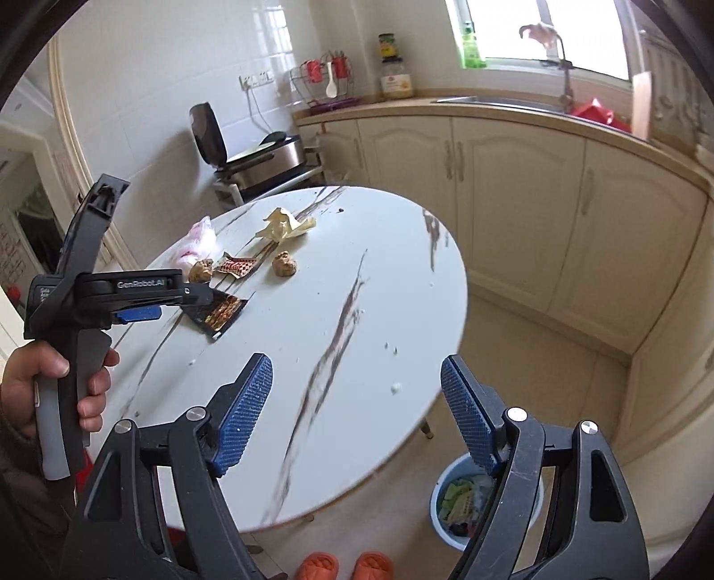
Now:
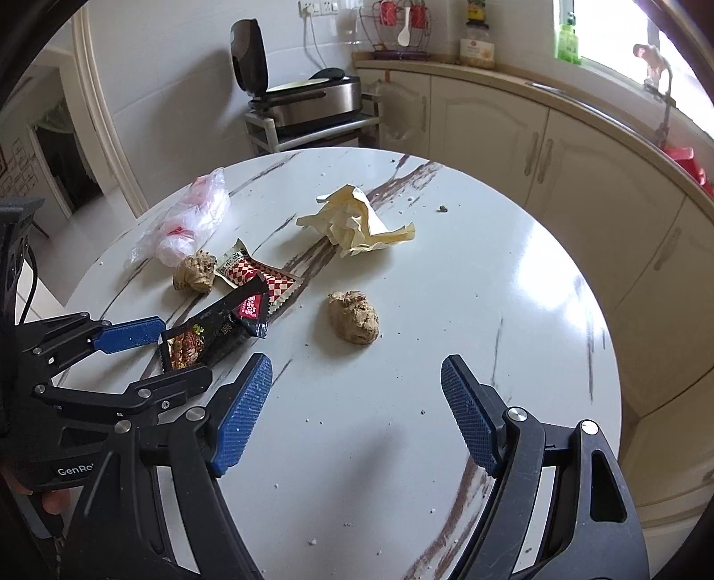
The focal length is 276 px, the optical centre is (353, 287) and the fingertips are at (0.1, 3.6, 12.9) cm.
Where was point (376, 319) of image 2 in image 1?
[294, 261]
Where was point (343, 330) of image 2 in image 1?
[278, 270]
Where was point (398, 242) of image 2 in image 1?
[307, 229]
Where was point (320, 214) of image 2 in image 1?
[266, 228]
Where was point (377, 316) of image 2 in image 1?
[294, 260]
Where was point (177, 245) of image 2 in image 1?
[188, 260]
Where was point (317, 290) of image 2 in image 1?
[268, 262]
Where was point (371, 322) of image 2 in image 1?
[290, 262]
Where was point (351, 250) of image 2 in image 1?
[282, 238]
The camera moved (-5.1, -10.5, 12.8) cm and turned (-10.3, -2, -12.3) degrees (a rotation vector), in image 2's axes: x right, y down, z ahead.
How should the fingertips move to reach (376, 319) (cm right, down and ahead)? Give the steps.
Match in image 1: (294, 261)
Lens distortion: small
With the camera's turn undone = (294, 261) rotated by (10.3, 2, 12.3) degrees = (314, 199)
Disparity in y = 199 - 319 = -120 px
Pixels from centre = 199 - 287 = -88 px
Depth = (focal length · move down - pixels from centre · move ahead) / disparity = (276 · (-10.5) - (-88) · 12.8) / (-120) = (-2898 - (-1126.4)) / (-120) = -1771.6 / (-120) = 14.8 cm
Right of the camera = (x - centre x) · depth / focal length = (376 - 353) · 14.8 / 276 = 1.2 cm
Down from the camera = (y - centre y) · depth / focal length = (319 - 287) · 14.8 / 276 = 1.7 cm
From the fingertips = (right, down, depth) - fingertips = (1.2, 1.7, 14.8) - (0.1, 3.6, 12.9) = (1.1, -1.9, 1.9) cm
Is that point where the fingertips would close? no
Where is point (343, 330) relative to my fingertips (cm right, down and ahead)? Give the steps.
Match in image 1: (278, 270)
Lens distortion: small
With the camera's turn undone = (278, 270) rotated by (10.3, 2, 12.3) degrees = (297, 205)
Disparity in y = 205 - 330 = -125 px
Pixels from centre = 205 - 287 = -82 px
Depth = (focal length · move down - pixels from centre · move ahead) / disparity = (276 · (-10.5) - (-82) · 12.8) / (-125) = (-2898 - (-1049.6)) / (-125) = -1848.4 / (-125) = 14.8 cm
Right of the camera = (x - centre x) · depth / focal length = (343 - 353) · 14.8 / 276 = -0.5 cm
Down from the camera = (y - centre y) · depth / focal length = (330 - 287) · 14.8 / 276 = 2.3 cm
From the fingertips = (right, down, depth) - fingertips = (-0.5, 2.3, 14.8) - (0.1, 3.6, 12.9) = (-0.6, -1.3, 1.9) cm
Is that point where the fingertips would close? no
